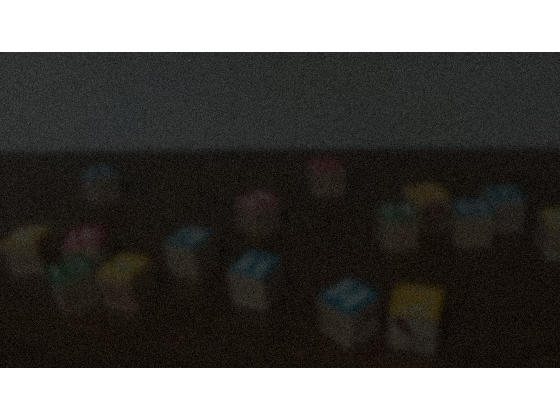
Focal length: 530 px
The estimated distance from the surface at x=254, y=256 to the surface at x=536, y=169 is 33 cm.
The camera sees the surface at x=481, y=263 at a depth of 40 cm.
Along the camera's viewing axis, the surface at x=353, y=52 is 58 cm out.
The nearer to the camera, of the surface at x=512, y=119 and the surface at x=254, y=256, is the surface at x=254, y=256.
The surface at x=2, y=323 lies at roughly 40 cm from the camera.
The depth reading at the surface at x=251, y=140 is 65 cm.
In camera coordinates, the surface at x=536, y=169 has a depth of 53 cm.
